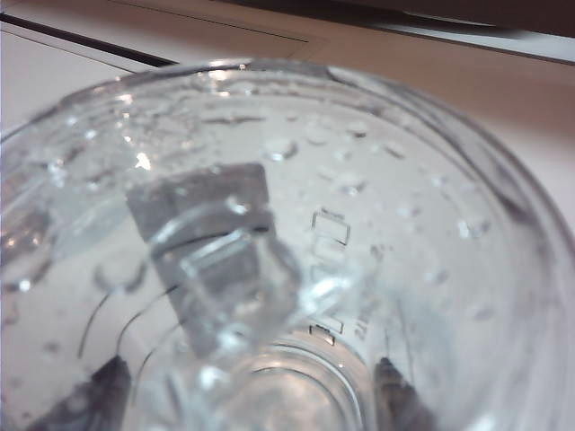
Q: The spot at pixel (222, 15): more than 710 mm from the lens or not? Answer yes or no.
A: No.
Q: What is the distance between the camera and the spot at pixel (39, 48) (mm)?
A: 394 mm.
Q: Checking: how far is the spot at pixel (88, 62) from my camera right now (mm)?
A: 363 mm.
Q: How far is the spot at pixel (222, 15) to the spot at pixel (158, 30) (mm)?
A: 66 mm.
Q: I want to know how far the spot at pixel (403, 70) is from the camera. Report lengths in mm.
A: 311 mm.
